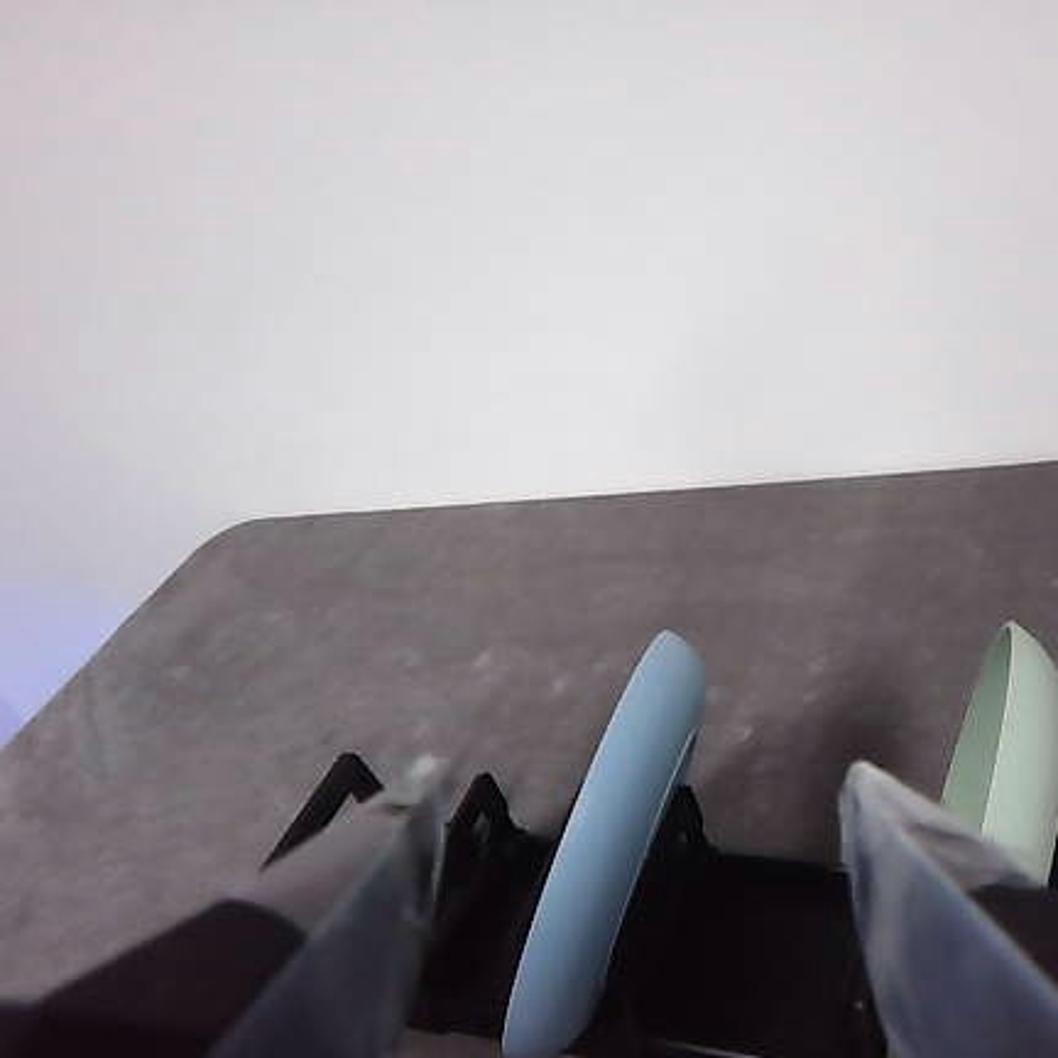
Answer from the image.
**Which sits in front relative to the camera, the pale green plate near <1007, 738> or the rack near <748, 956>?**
The pale green plate

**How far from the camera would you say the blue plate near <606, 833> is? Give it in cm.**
41 centimetres

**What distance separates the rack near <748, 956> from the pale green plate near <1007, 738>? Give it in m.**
0.24 metres

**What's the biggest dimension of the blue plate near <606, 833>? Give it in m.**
0.18 metres

